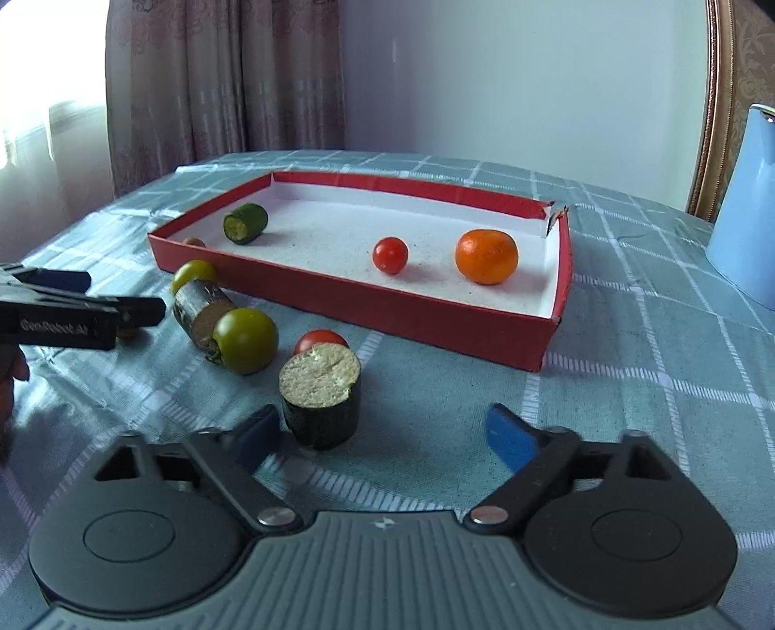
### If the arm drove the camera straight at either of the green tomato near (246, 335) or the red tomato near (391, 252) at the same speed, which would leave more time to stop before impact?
the red tomato

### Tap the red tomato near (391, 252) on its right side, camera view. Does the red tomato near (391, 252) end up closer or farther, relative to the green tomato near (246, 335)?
closer

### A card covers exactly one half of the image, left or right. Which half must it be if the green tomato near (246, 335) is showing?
right

